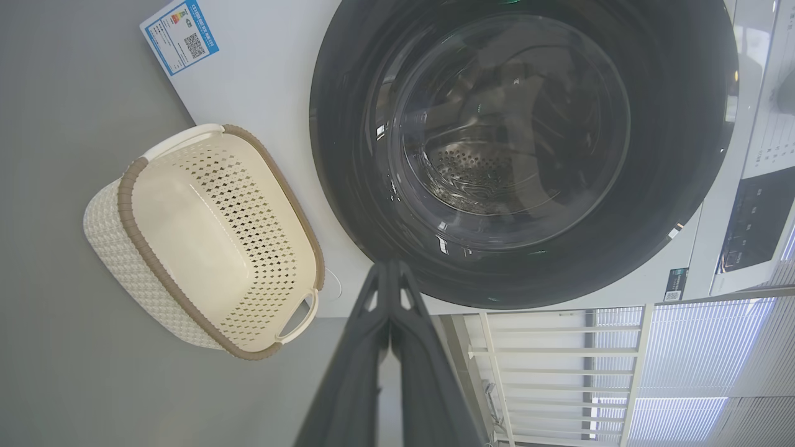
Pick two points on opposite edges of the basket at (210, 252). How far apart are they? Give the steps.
True size ≈ 23.3 cm
Endpoints: (142, 306), (290, 190)
Size in pixels = √((290 - 142)² + (306 - 190)²) = 188 px
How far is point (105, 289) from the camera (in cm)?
33.9
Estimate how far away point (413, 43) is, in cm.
33.5
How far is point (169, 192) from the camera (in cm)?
43.1
